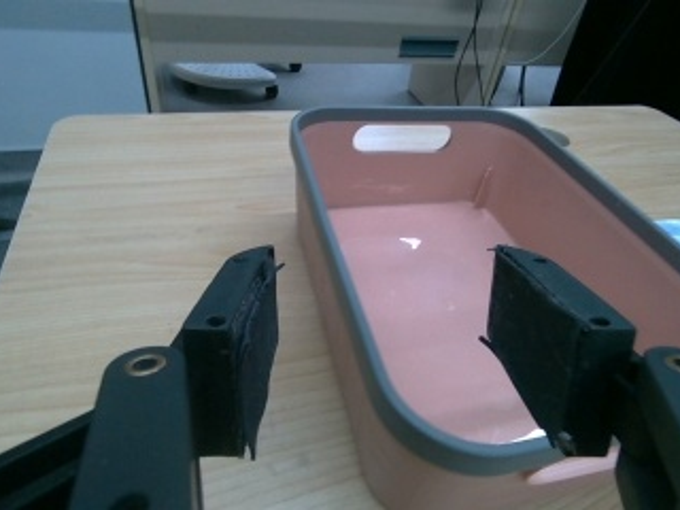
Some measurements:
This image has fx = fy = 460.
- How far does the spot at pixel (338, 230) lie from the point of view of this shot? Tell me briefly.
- The range from the camera to the spot at pixel (338, 230) is 14.6 inches.
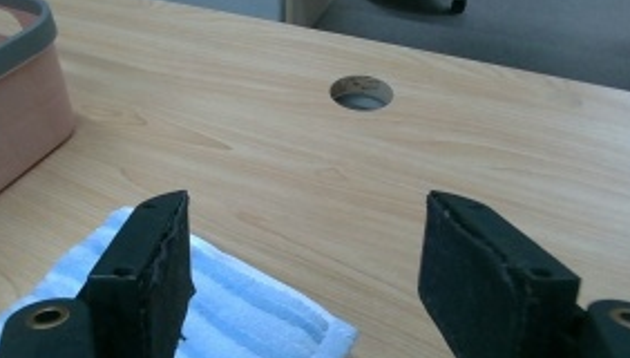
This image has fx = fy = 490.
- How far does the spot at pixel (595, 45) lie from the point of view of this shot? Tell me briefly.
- The range from the camera to the spot at pixel (595, 45) is 65.4 inches.
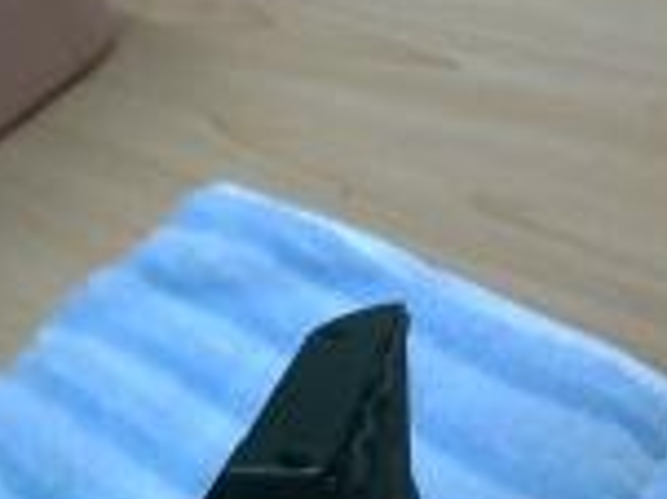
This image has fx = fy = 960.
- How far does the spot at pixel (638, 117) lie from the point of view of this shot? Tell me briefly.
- The range from the camera to the spot at pixel (638, 117) is 10.5 inches.
